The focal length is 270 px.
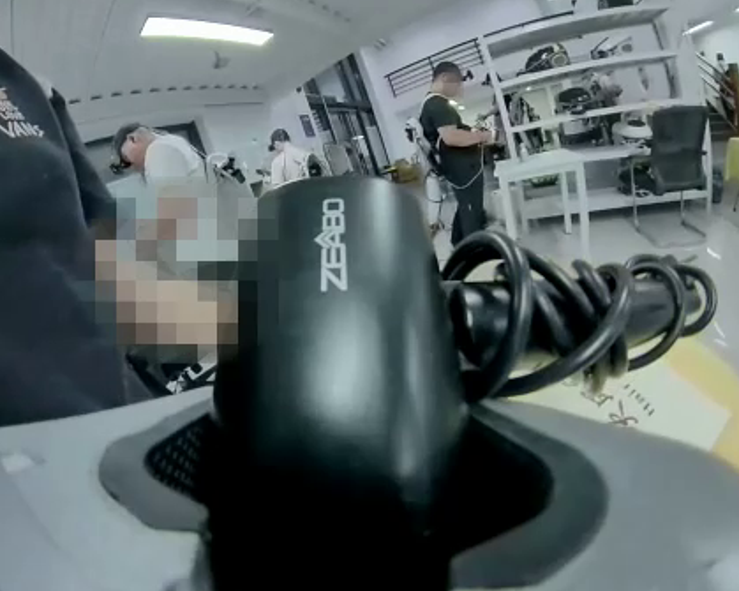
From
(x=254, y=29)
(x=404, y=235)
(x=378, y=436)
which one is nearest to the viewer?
(x=378, y=436)

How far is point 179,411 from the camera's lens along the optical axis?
0.232 ft

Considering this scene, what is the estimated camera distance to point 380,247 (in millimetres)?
86

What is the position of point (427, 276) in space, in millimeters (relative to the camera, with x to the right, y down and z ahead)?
(21, -7, 94)

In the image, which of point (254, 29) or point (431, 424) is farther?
point (254, 29)

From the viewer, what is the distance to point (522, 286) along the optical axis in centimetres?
9.2

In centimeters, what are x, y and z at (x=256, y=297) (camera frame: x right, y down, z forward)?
(-3.7, 0.1, 8.2)

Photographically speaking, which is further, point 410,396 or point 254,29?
point 254,29

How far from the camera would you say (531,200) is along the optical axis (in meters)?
2.717

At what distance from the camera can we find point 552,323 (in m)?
0.102

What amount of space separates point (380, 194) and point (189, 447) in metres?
0.107

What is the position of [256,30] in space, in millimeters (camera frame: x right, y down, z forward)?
(-937, -2298, 1528)

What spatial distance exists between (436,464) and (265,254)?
84mm

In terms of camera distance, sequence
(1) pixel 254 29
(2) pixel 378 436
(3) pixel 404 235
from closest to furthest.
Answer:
(2) pixel 378 436
(3) pixel 404 235
(1) pixel 254 29

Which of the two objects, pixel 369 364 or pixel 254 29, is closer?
pixel 369 364

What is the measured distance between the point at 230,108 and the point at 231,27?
5.619 feet

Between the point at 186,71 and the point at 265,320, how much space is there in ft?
11.825

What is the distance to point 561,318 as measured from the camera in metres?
0.103

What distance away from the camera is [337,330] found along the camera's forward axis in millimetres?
76

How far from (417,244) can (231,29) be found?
106.71 inches

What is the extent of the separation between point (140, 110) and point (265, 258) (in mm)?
3566

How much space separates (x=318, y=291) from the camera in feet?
0.261

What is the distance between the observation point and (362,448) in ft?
0.219
